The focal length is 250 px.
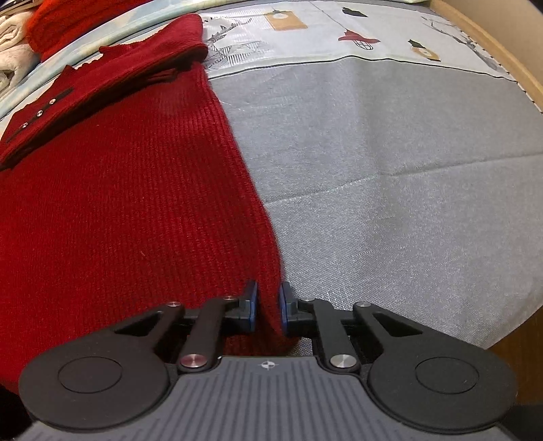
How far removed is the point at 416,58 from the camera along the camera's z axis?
0.30m

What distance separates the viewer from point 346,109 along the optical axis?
0.24 meters

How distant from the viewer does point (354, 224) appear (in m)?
0.19

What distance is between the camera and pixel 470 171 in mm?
203

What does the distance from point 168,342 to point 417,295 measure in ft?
0.56

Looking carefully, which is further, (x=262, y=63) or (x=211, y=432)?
(x=262, y=63)

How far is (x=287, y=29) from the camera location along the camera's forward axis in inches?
13.22

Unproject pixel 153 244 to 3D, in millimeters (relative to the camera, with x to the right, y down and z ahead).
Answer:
(-83, 12, 170)

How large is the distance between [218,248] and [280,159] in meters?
0.10

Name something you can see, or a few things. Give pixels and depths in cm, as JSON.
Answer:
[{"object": "printed sheet", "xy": [339, 34], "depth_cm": 32.4}]

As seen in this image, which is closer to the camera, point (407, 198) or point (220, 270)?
point (220, 270)

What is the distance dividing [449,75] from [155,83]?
45.1 centimetres

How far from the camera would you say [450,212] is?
7.35 inches

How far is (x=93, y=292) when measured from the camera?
0.497ft

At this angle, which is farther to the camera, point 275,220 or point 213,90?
point 213,90

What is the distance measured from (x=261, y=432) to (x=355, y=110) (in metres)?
0.28

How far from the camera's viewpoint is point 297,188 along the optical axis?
0.20 metres

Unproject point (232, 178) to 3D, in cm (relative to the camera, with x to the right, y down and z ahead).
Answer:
(-3.0, -4.0, 20.2)
